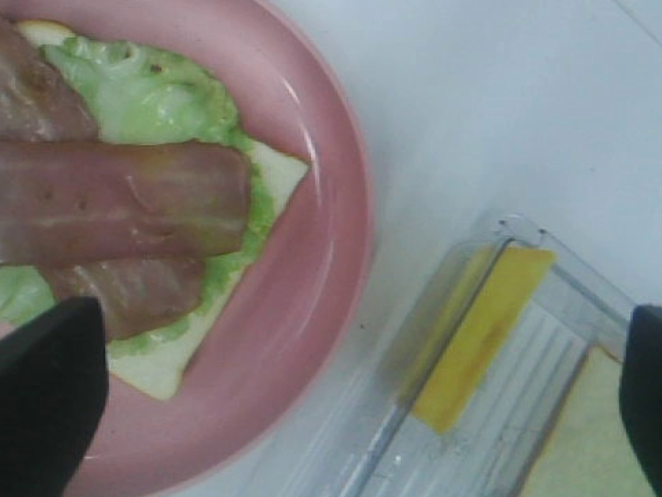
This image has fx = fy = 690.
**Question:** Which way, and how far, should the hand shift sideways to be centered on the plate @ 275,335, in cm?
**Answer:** From here, 3.8 centimeters to the left.

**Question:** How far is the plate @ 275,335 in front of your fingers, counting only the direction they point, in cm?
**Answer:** 15.1 centimeters forward.

